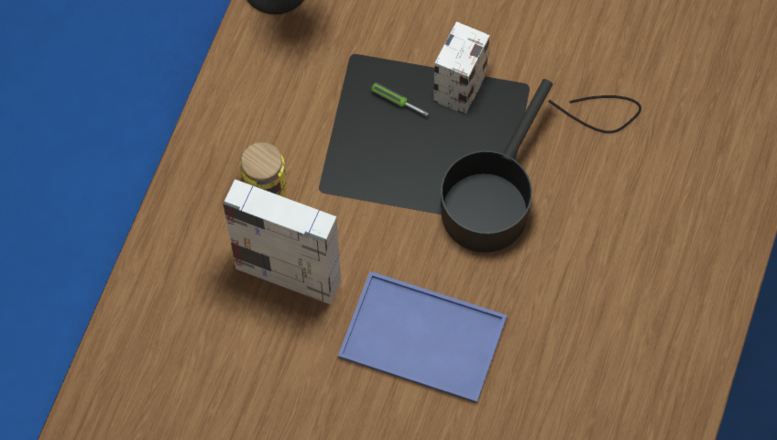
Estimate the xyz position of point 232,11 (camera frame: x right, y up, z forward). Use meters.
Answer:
(-0.311, 0.415, 3.895)

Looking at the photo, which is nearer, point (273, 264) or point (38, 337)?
point (273, 264)

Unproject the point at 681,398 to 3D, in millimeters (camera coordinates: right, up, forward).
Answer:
(534, -325, 3563)

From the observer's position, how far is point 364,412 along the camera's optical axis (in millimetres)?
3555

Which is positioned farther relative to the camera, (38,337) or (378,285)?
(38,337)

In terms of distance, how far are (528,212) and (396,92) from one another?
0.386 m

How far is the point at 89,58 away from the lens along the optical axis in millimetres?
4862

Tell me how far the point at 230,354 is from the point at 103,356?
0.233 meters

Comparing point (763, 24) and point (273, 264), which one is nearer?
point (273, 264)

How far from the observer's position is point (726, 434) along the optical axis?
4459 mm

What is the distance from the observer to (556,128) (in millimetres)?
3786

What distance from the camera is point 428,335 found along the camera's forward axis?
361.1 centimetres

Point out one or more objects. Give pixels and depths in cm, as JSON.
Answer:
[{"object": "jar", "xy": [264, 168], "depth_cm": 362.4}, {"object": "box", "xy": [283, 241], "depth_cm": 344.5}]

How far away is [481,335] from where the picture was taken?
3610 mm

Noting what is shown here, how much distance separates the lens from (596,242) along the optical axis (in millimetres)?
3689

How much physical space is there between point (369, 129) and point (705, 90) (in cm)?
66.0

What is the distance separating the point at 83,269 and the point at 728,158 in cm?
164.7

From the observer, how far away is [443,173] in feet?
12.295
